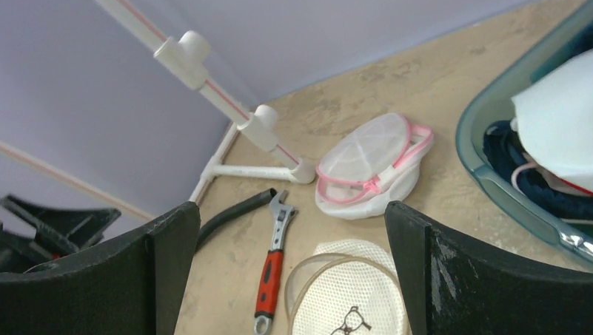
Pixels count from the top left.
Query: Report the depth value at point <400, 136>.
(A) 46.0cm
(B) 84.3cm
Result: A
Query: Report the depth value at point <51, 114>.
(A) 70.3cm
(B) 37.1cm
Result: A
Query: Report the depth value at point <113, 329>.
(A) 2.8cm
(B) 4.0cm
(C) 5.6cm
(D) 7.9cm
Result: D
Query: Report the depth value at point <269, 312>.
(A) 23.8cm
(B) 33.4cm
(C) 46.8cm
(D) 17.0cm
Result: C
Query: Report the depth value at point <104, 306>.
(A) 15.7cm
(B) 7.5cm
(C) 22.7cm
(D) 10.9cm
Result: B
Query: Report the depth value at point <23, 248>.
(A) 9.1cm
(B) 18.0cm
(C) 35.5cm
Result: C
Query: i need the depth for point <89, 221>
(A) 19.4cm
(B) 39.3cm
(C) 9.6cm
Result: B
